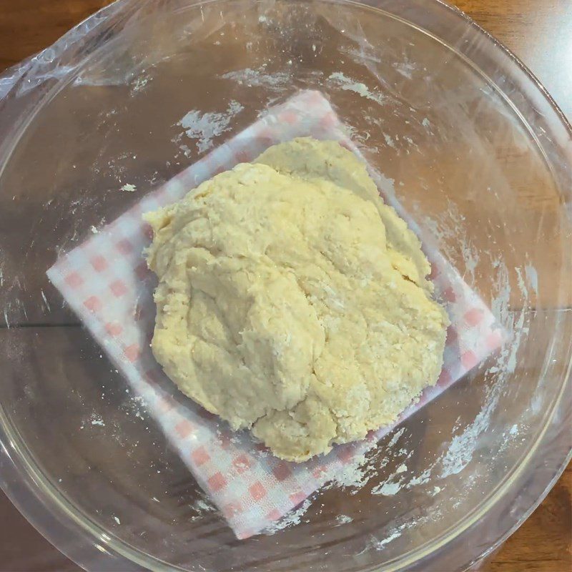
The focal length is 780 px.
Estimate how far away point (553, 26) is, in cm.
41.7
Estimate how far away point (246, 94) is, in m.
0.401
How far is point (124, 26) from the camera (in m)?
0.375
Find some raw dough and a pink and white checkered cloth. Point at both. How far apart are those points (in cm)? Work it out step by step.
Raw dough: at (294, 301), depth ~ 36.3 cm
Pink and white checkered cloth: at (186, 423), depth ~ 38.3 cm
Gap in the image plane ~ 8.0 cm
Depth gap = 38.3 - 36.3 = 2.0 cm
Total distance = sqrt(gap in the image plane**2 + depth gap**2) = sqrt(8.0**2 + 2.0**2) = 8.2 cm
